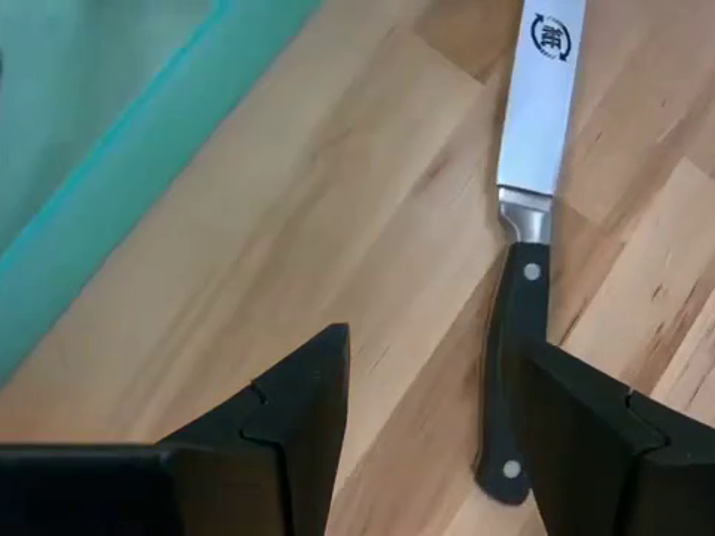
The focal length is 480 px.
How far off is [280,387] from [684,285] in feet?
0.643

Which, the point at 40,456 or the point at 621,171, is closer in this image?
the point at 40,456

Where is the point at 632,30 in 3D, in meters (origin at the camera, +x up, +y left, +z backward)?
(0.103, -0.119, -0.202)

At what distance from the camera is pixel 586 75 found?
0.653 ft

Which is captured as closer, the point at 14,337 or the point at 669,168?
the point at 14,337

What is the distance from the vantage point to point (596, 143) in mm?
198

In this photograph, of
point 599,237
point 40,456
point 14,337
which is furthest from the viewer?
point 599,237

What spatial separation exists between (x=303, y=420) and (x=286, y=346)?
4.69 inches

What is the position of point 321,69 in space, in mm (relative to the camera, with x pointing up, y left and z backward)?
(78, 14, -190)

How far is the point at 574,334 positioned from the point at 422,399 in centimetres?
6.9

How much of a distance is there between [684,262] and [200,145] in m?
0.205

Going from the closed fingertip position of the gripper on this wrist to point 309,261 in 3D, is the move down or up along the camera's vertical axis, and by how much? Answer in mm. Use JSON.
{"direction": "up", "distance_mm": 22}

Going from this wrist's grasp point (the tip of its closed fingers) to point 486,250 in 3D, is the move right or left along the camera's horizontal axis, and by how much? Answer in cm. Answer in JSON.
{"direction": "right", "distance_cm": 3.6}

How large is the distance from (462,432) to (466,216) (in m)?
0.086

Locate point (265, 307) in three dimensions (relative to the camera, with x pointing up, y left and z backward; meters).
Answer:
(-0.015, 0.034, -0.185)

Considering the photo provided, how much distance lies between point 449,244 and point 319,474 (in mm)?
128

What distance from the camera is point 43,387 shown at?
0.583ft

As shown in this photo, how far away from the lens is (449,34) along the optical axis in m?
0.195

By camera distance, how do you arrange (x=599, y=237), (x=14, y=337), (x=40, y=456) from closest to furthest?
(x=40, y=456), (x=14, y=337), (x=599, y=237)

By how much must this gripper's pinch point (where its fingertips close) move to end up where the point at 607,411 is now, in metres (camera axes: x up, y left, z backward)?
(0.000, -0.018, 0.044)

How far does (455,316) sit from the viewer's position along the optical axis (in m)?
0.190

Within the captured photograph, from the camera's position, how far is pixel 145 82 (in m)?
0.184

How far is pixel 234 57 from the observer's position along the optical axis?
6.66 inches

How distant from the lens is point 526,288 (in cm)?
17.6

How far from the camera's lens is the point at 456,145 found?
7.60 inches

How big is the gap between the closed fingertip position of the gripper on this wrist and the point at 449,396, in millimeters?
88
